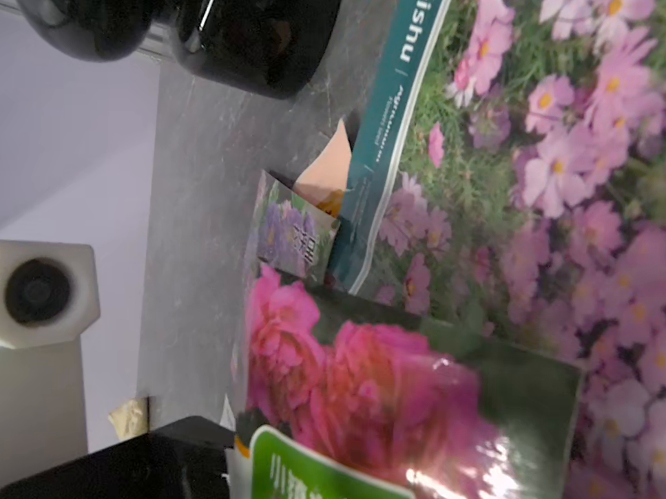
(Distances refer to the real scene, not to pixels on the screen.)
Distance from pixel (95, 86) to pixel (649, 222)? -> 69.5 cm
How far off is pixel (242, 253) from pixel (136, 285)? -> 43.5 cm
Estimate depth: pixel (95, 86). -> 64.6 cm
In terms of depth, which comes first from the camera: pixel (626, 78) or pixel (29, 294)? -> pixel (626, 78)
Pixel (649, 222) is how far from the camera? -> 7.5 cm
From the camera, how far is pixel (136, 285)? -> 66.5 cm
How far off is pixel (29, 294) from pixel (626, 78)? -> 15.2 cm
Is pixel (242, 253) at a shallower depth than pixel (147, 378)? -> yes
